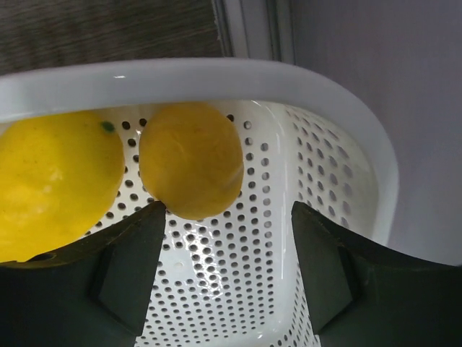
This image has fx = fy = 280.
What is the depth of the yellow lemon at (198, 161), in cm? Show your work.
True span ≈ 5.6 cm
Edges: (139, 161), (242, 161)
Span in pixels = 242 − 139 = 103 px
Depth = focal length × true span ÷ span in pixels = 280 × 5.6 ÷ 103 = 15.2 cm
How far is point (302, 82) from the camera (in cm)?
9.0
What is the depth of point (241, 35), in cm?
17.3
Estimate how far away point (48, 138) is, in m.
0.12
